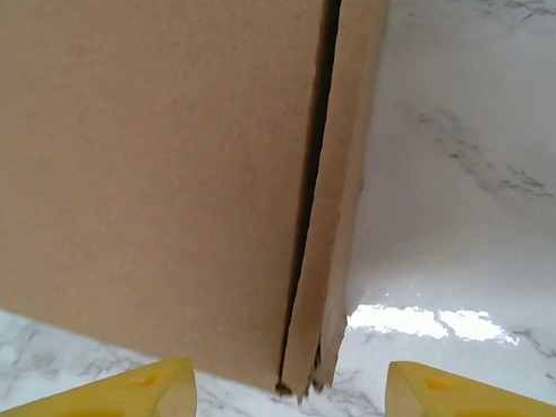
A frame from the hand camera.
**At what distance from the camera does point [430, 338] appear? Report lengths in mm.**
It's about 153 mm away.

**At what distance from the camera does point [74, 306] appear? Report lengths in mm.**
It's about 139 mm away.

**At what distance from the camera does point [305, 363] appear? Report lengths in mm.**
It's about 113 mm away.

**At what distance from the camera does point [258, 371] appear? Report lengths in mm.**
It's about 119 mm away.

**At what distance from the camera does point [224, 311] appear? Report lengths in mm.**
It's about 120 mm away.

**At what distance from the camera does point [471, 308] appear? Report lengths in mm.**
It's about 147 mm away.

